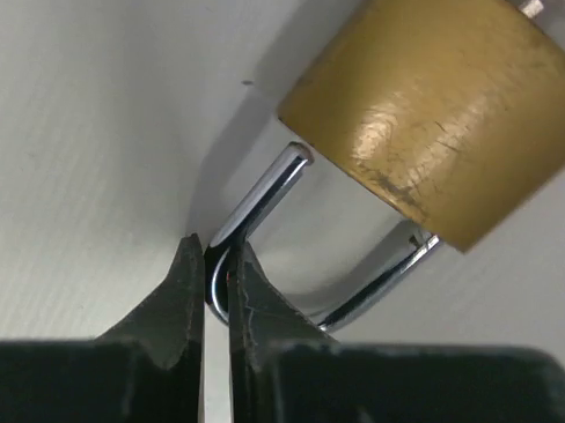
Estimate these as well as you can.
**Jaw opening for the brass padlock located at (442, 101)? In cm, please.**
About 6.1 cm, judging by the image.

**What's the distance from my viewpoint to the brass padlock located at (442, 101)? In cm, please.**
Roughly 11.2 cm.

